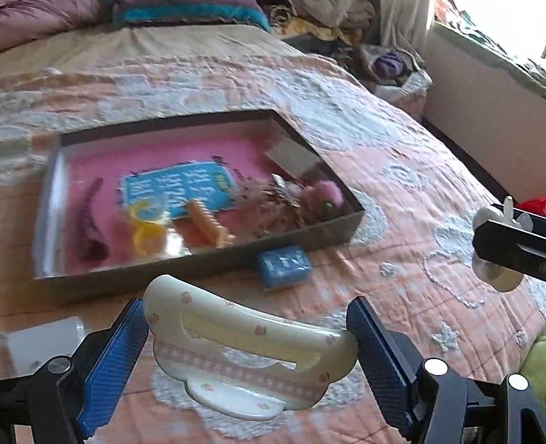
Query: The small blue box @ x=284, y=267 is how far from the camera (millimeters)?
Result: 260 mm, roughly.
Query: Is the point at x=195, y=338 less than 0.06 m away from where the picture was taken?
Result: No
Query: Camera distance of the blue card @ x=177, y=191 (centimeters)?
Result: Somewhere near 32.6 cm.
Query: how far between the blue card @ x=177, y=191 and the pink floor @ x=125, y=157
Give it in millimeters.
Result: The distance is about 101 mm.
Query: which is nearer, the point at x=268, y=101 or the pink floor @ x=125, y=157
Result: The pink floor @ x=125, y=157 is closest.
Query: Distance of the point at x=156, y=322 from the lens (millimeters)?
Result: Depth: 92 mm.
